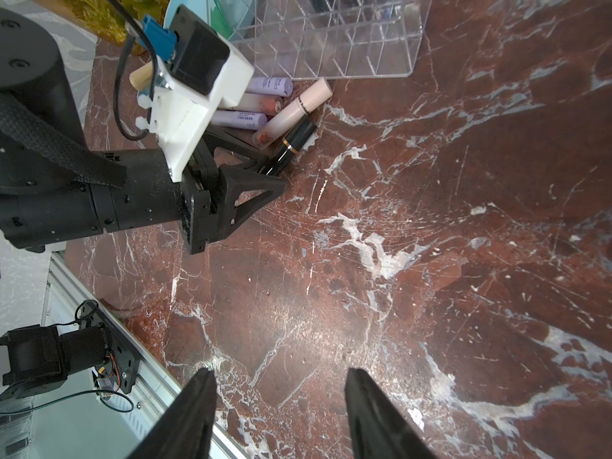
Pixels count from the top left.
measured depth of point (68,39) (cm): 49.4
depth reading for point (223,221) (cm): 21.7
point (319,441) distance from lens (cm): 25.6
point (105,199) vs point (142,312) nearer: point (105,199)
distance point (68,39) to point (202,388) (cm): 75.5
